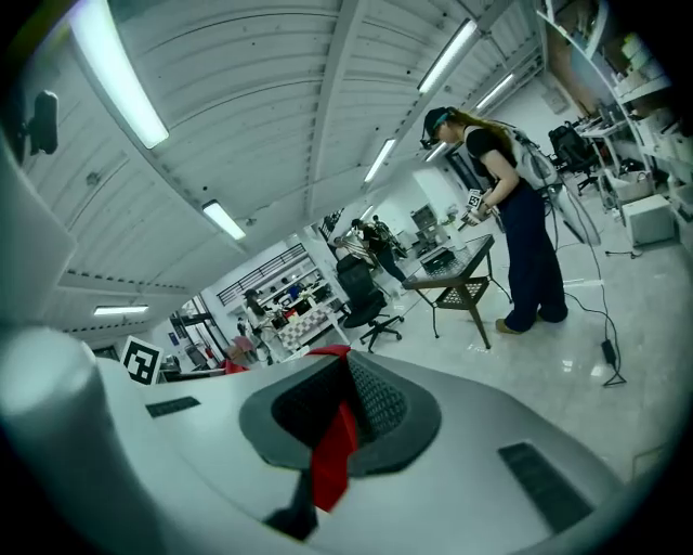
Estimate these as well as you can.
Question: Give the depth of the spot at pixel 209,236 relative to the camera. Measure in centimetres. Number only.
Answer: 236.6

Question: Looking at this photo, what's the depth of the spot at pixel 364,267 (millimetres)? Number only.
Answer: 2063

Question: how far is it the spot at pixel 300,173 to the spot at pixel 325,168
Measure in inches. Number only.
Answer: 21.0

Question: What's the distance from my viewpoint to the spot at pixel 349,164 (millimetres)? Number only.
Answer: 3112

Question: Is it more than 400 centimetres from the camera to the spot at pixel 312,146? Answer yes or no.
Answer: No.

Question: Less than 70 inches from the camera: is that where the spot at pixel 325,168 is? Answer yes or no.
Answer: No.

